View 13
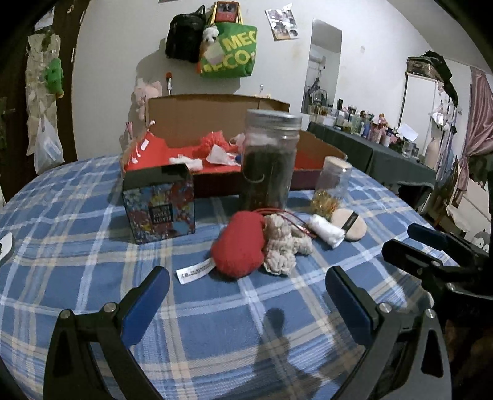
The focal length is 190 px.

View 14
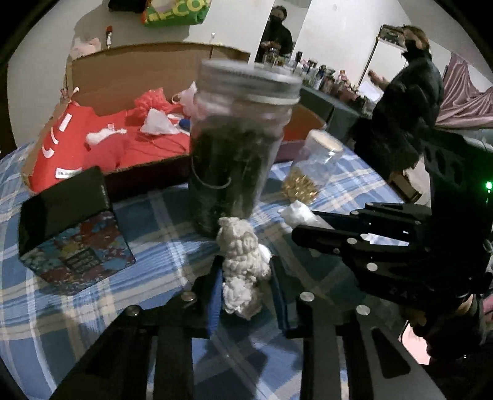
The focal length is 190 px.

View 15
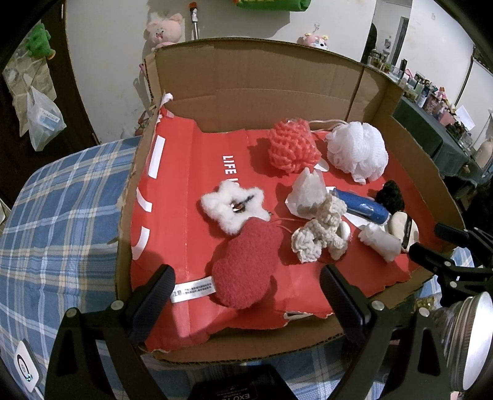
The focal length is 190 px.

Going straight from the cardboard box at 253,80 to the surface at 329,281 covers 9.1 in.
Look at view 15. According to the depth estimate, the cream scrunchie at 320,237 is 5.7 in from the camera.
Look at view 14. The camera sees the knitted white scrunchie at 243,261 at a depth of 4.2 in.
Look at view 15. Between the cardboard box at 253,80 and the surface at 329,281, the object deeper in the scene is the cardboard box at 253,80.
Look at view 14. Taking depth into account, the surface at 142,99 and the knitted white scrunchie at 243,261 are 10.8 in apart.
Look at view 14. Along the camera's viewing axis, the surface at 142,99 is 8.5 in out.
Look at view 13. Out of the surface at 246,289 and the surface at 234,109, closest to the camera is the surface at 246,289.
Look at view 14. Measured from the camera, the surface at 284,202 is 8.0 in away.
